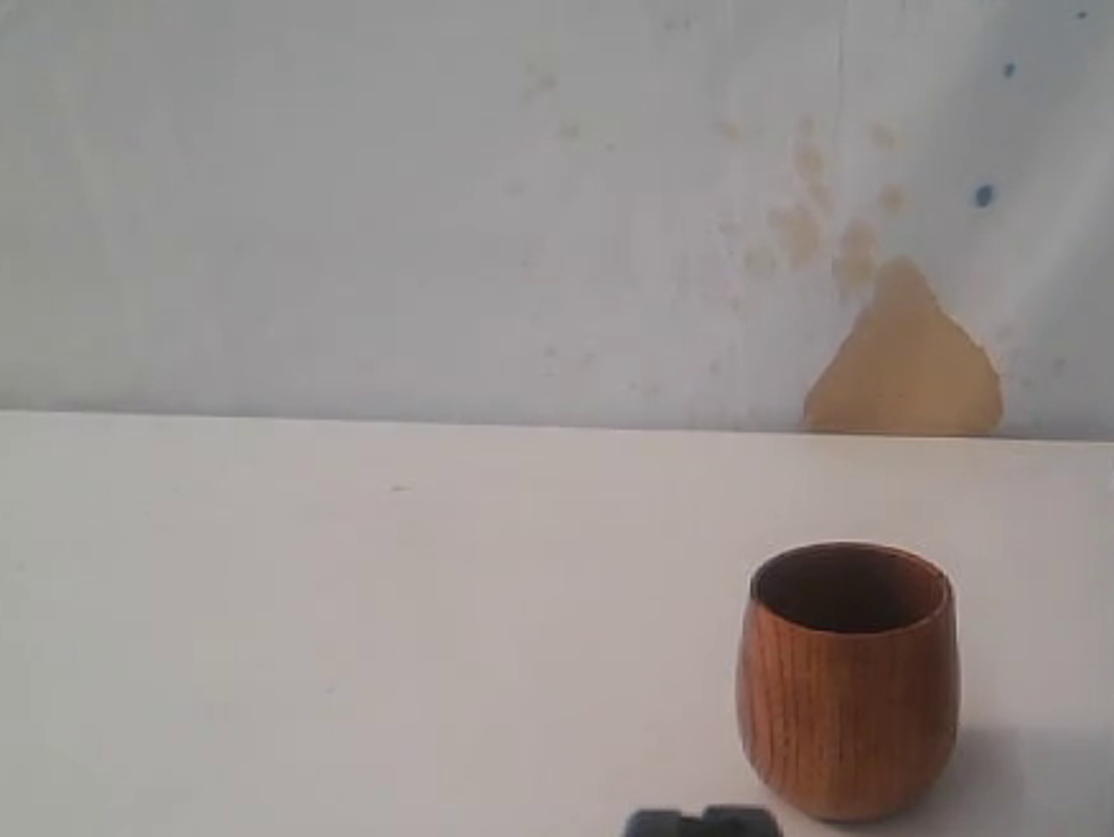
If this scene were split into depth-ordered layers for compositing, would the layer for the wooden cup sit above the layer for the tan stain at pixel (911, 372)?
Yes

A helper must lay a rope straight from the camera to one object. Which requires the shortest rope, the tan stain or the wooden cup?
The wooden cup

Pushing it toward the image centre, which direction does the tan stain go: right or left?
Left

